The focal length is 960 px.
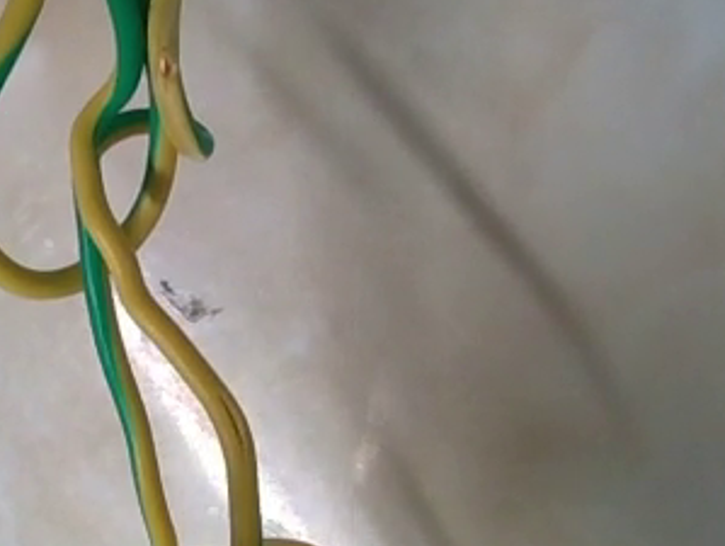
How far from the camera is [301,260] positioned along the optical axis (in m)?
0.130

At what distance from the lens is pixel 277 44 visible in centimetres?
12.9

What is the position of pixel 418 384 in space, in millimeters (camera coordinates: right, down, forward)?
(7, 14, 127)

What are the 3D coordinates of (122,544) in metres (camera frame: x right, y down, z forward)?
(-0.035, 0.040, 0.139)

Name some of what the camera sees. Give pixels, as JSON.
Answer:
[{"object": "yellow-green cables", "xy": [103, 256]}]

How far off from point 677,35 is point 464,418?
53 millimetres

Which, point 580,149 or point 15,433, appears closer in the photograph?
point 580,149

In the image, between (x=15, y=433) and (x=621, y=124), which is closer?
(x=621, y=124)

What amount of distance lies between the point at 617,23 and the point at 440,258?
0.036 m

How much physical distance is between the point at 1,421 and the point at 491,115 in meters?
0.086

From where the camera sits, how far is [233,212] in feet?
0.431

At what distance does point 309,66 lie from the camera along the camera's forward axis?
0.128 m

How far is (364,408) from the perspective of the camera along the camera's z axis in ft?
0.421

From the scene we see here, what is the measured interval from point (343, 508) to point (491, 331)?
1.23 inches

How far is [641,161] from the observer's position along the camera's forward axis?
0.389ft

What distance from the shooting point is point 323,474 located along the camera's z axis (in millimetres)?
130

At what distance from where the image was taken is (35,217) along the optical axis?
139 millimetres
